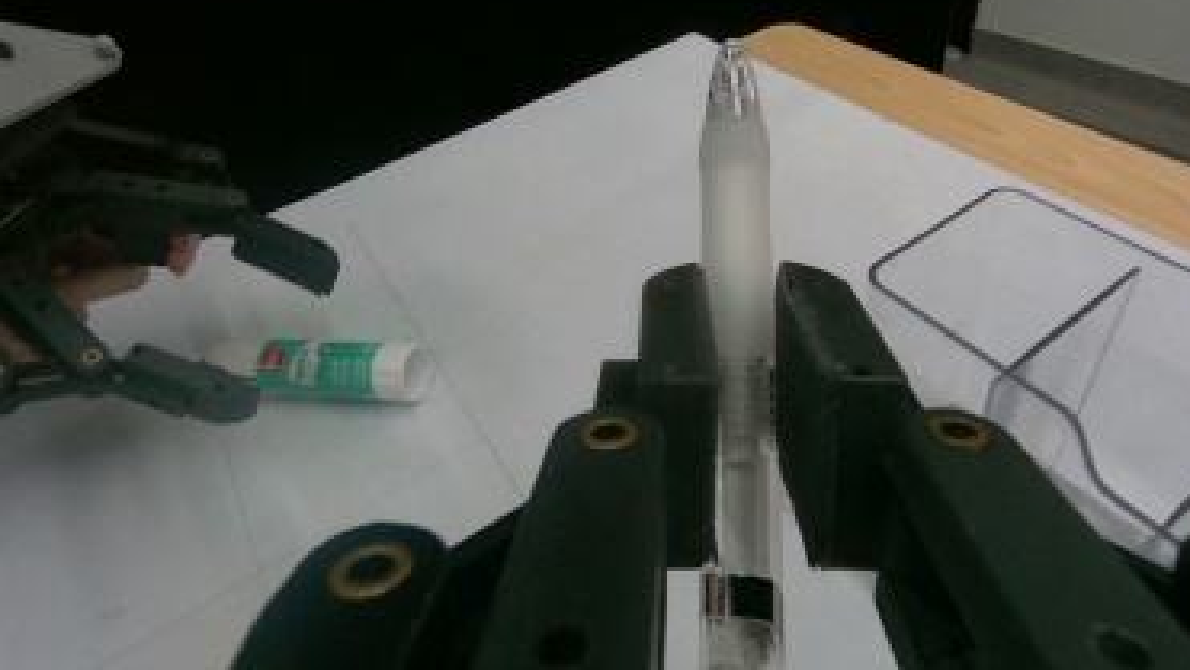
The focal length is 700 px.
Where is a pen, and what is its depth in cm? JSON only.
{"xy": [742, 623], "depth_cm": 8.2}
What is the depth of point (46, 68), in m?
0.23
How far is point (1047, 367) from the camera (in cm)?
17.7
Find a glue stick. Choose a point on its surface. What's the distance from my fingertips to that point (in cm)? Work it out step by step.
Where the fingertips would meet: at (733, 324), depth ~ 11.2 cm
Glue stick: at (296, 367), depth ~ 29.9 cm
Ahead = object depth - fingertip depth = 29.9 - 11.2 = 18.7 cm
Right of the fingertips ~ -17.3 cm
Down from the fingertips ~ 2.9 cm
Distance = sqrt(ahead**2 + right**2 + down**2) = sqrt(18.7**2 + (-17.3)**2 + 2.9**2) = 25.6 cm
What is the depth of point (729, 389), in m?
0.09
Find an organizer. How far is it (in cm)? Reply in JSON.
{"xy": [1172, 392], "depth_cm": 19.4}
